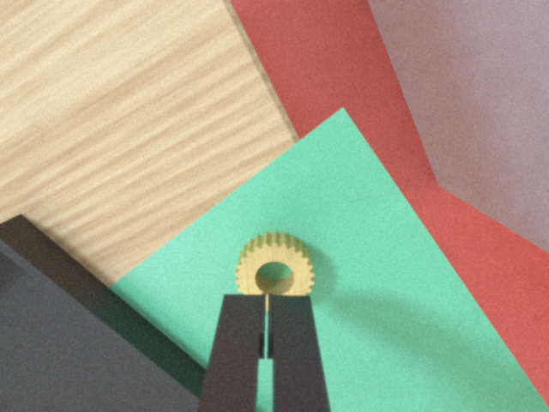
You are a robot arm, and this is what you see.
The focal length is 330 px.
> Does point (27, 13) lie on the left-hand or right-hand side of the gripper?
Left.
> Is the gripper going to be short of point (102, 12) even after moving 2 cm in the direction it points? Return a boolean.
True
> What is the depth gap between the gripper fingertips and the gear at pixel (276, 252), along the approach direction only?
1.0 in.
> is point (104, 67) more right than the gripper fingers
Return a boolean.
False
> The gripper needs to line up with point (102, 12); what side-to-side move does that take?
Left 2.2 in.
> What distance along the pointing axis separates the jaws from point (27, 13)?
1.6 in.
